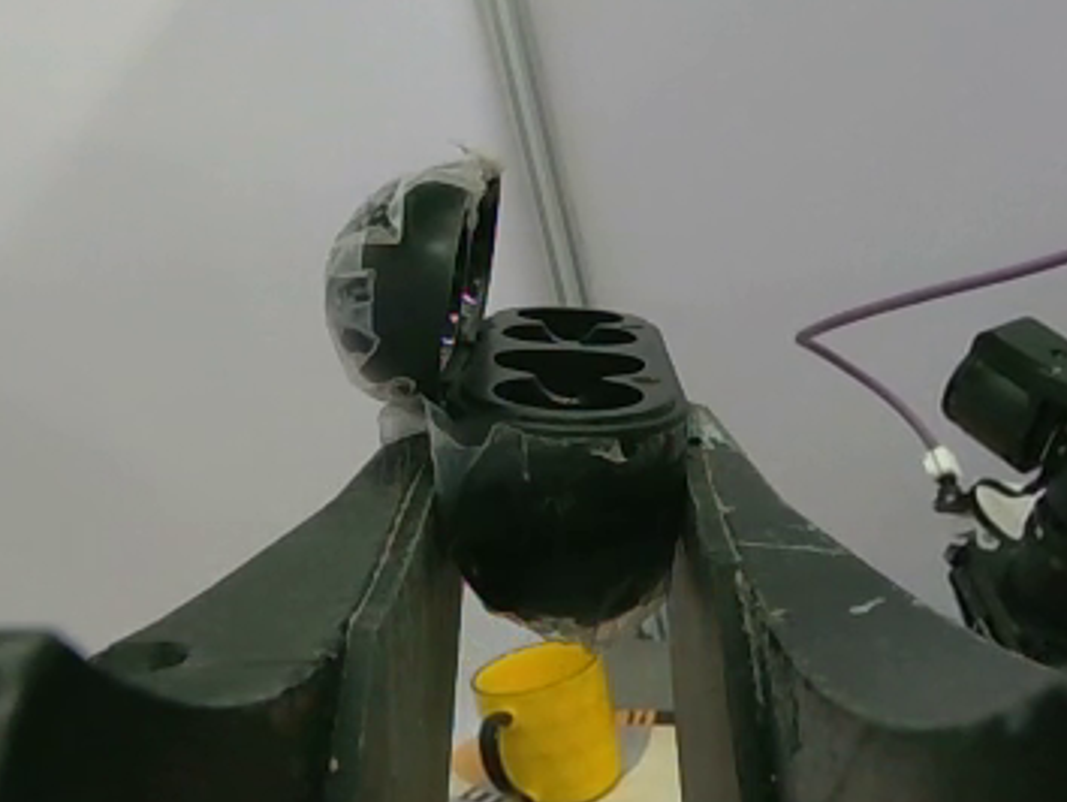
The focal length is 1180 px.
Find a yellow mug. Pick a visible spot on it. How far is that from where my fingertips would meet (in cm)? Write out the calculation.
Where the fingertips would meet: at (565, 434), depth ≈ 14.9 cm
Yellow mug: at (553, 749), depth ≈ 75.3 cm
Forward = object depth - fingertip depth = 75.3 - 14.9 = 60.4 cm
Right of the fingertips ≈ -0.4 cm
Down from the fingertips ≈ 28.0 cm
Total distance = √(forward² + right² + down²) = √(60.4² + (-0.4)² + 28.0²) = 66.6 cm
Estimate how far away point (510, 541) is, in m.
0.12
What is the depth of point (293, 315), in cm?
89.4
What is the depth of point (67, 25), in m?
0.79
